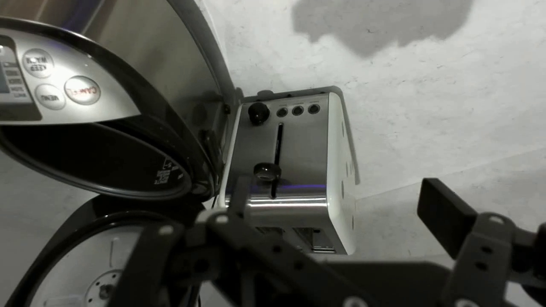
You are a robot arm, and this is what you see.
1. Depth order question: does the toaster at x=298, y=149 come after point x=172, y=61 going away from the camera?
Yes
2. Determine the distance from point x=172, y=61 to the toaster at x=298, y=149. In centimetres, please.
17.9 centimetres
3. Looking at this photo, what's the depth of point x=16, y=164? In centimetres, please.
74.3 centimetres
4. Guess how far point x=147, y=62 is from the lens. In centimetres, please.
26.8 centimetres
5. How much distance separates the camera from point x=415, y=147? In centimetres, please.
56.4 centimetres
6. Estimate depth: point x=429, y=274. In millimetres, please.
90 millimetres
